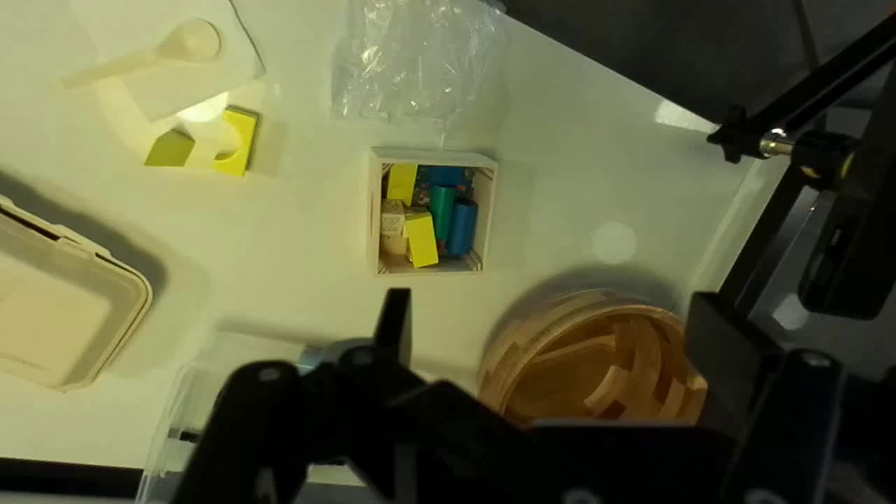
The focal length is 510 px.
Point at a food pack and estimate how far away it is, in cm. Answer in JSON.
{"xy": [57, 309], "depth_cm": 46.6}
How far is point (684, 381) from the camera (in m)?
0.72
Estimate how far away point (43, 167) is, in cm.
49.2
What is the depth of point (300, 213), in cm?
58.2
